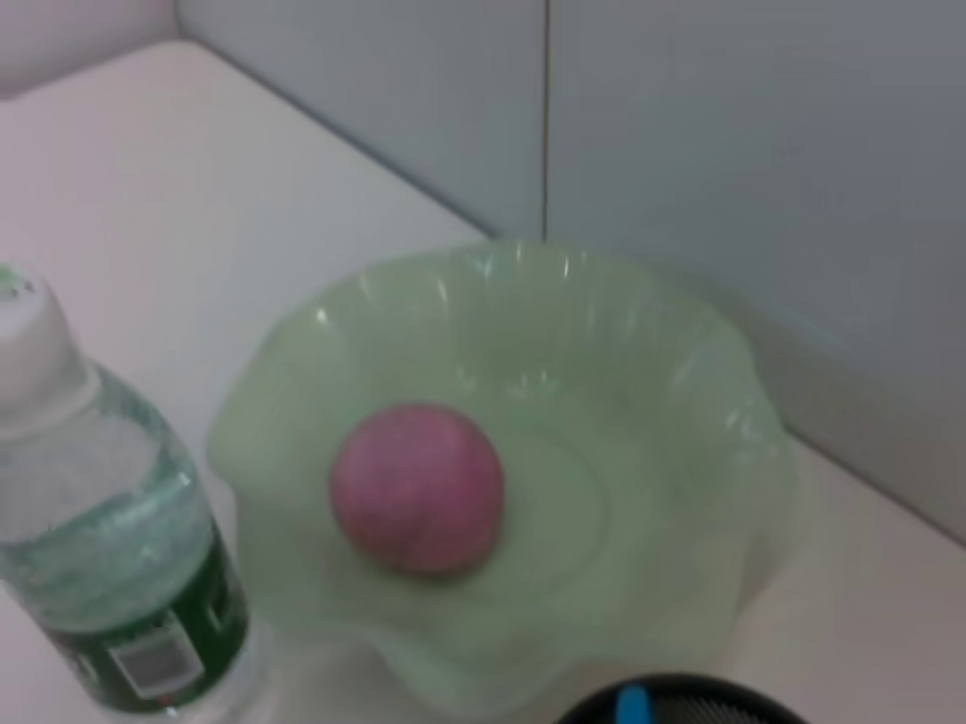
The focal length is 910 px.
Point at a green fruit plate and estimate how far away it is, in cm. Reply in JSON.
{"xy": [651, 453], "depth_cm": 38.4}
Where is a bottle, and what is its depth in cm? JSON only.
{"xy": [104, 558], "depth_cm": 24.9}
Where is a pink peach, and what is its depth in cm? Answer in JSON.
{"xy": [418, 487], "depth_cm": 32.4}
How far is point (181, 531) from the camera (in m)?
0.263
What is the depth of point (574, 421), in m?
0.406
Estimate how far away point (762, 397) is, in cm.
34.5
